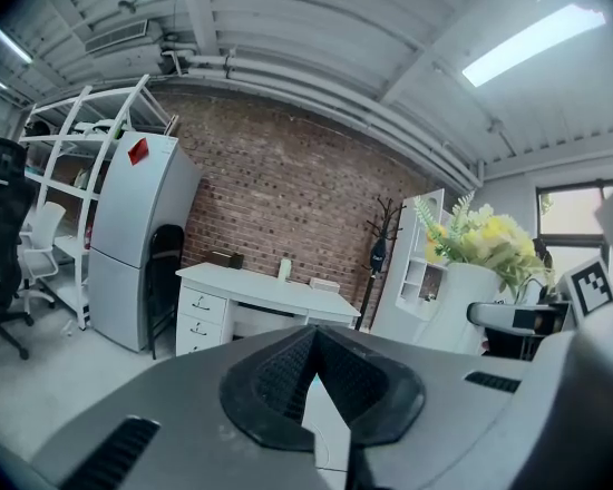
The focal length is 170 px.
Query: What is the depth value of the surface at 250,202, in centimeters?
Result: 147.4 cm
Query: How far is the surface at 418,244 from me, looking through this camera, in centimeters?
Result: 144.1 cm
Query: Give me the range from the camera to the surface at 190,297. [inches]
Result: 35.4 in
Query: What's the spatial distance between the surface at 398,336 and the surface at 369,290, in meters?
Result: 0.523 m
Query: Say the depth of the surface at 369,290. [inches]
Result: 58.2 in
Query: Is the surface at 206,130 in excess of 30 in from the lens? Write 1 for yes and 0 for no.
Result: 1
